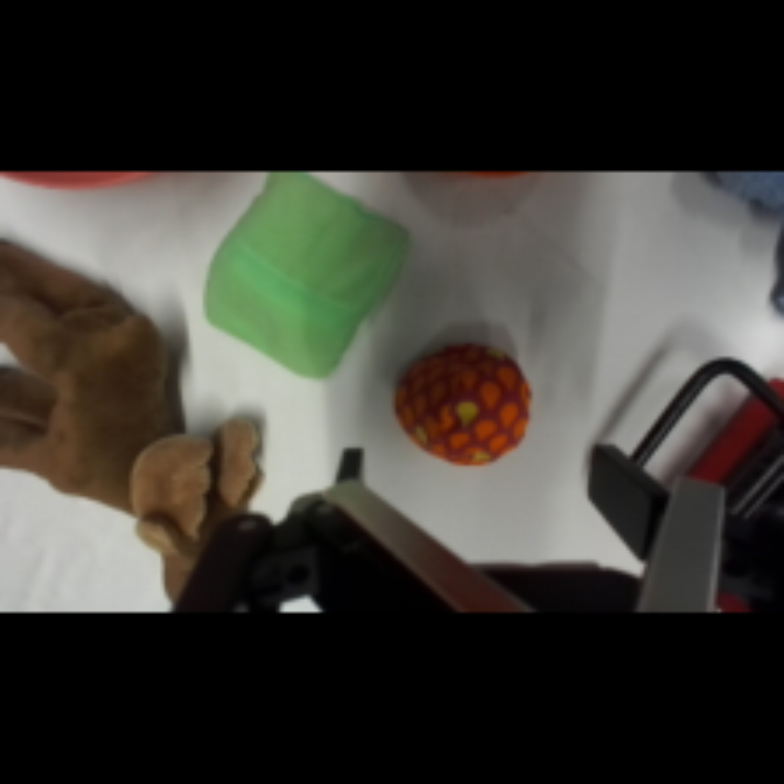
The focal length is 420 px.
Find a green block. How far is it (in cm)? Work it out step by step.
Location: (306, 271)
Edge pixels: (230, 232), (370, 312)
Size in pixels = √((370 - 230)² + (312 - 232)²) = 161 px
Real size ≈ 7.4 cm
Depth = focal length × real size / size in pixels = 420 × 7.4 / 161 = 19.3 cm
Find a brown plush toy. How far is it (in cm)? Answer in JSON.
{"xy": [106, 411], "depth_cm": 22.2}
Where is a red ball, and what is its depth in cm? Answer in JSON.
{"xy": [463, 404], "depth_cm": 21.2}
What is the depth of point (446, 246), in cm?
24.0
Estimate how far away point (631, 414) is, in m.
0.269
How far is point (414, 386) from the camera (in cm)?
23.5
